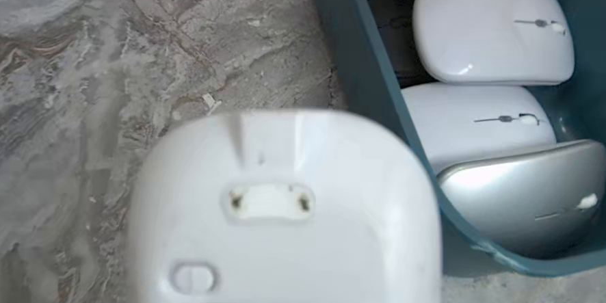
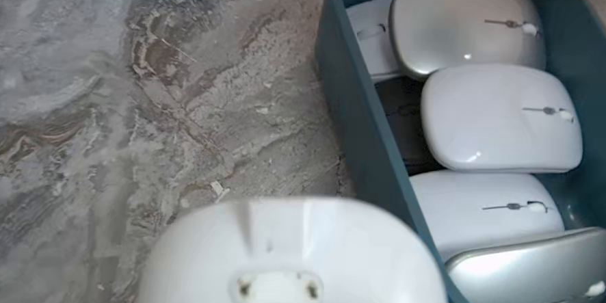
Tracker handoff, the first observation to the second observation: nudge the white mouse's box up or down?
down
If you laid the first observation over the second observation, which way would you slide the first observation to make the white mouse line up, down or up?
down
